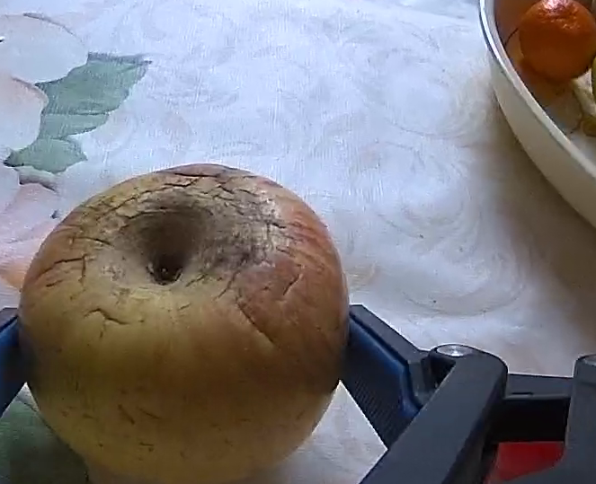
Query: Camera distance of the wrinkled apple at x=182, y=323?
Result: About 112 millimeters
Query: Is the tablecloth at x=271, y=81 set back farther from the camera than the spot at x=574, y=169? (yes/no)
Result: Yes
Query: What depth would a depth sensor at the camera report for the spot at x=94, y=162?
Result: About 205 millimeters
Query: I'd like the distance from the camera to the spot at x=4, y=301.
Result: About 169 millimeters
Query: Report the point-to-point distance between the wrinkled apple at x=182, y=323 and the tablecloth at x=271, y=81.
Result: About 153 millimeters
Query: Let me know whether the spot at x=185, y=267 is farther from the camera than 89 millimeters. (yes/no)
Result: Yes
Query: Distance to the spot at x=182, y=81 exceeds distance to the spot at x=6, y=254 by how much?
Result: About 57 millimeters
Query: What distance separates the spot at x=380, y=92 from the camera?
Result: About 255 millimeters
